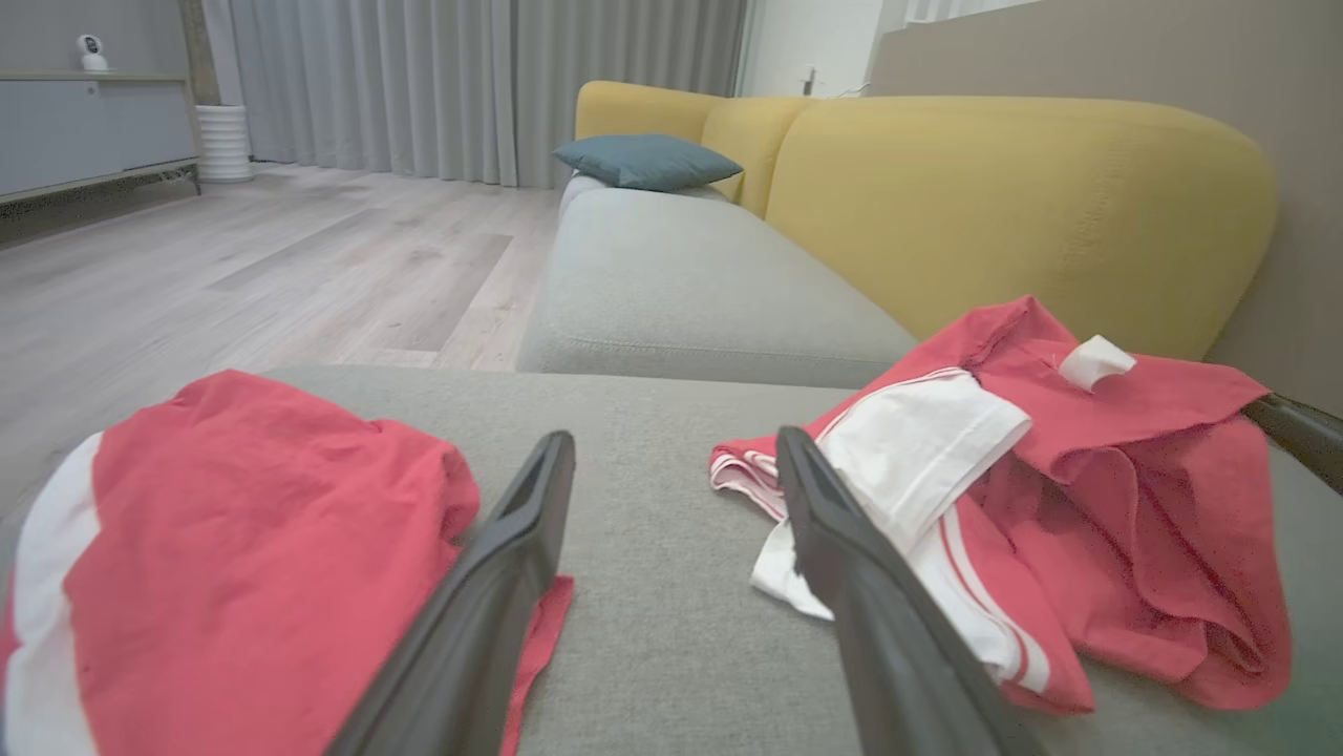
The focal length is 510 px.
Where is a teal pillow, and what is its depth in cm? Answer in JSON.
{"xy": [645, 161], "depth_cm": 158.3}
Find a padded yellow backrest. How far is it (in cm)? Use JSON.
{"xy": [1007, 200], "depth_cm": 65.2}
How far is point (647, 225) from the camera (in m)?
1.067
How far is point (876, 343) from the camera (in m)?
0.691
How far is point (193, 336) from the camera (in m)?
1.157
